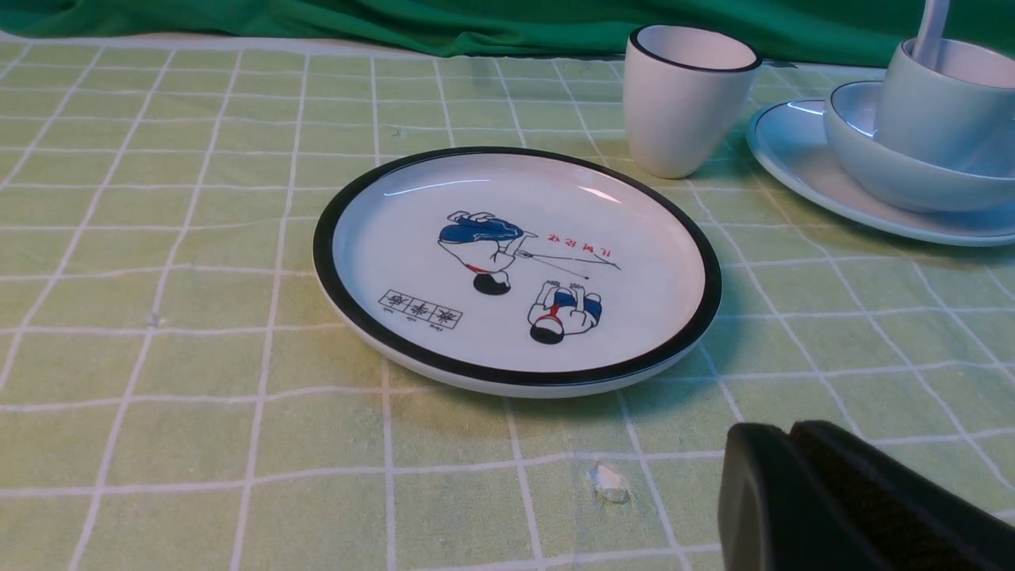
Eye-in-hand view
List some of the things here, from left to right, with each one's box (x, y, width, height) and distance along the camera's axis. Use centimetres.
white plate black rim: [312, 146, 410, 241]; 29.8 cm
light blue plate: [746, 99, 269, 148]; 48.2 cm
light blue bowl: [824, 81, 191, 131]; 40.6 cm
light blue cup: [873, 40, 142, 135]; 39.1 cm
white spoon: [911, 0, 38, 70]; 41.6 cm

